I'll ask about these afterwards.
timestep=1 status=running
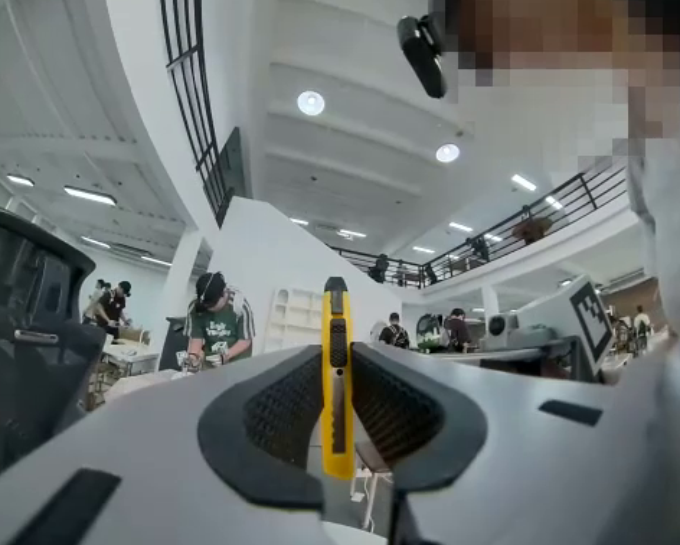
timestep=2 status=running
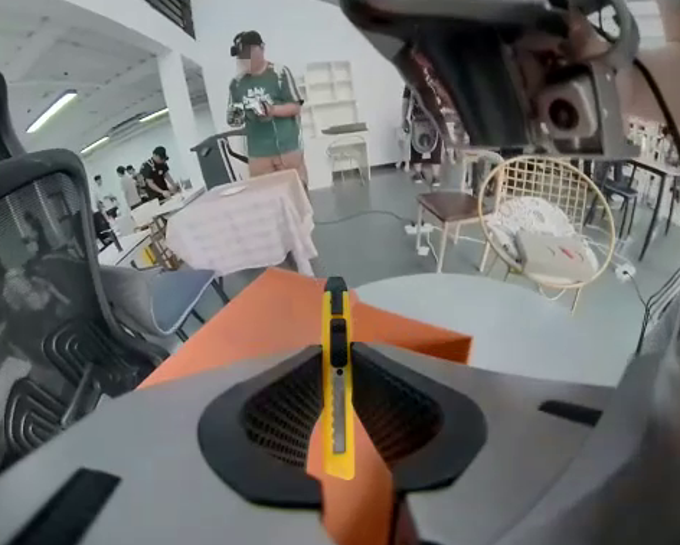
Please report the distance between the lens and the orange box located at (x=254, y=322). 0.23 meters.
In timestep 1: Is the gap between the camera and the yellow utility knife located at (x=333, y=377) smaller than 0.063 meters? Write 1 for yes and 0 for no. 0
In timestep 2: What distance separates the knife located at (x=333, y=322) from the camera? 0.12 meters.
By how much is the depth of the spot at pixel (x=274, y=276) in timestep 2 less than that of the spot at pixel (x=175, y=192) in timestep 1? 1.70 meters.
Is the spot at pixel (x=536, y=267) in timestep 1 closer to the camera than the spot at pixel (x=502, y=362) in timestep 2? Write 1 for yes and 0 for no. 0
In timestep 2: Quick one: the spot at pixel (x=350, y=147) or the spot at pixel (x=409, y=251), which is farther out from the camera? The spot at pixel (x=350, y=147).
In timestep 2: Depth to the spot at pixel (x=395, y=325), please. 0.22 meters.
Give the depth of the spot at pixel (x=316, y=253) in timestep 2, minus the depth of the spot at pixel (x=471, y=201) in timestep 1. -4.24 meters.
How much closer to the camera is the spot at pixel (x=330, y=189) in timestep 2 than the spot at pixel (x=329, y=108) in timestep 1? 0.59 meters.
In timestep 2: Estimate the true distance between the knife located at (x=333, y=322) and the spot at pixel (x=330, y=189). 3.08 meters.
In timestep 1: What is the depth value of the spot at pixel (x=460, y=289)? 4.90 meters.
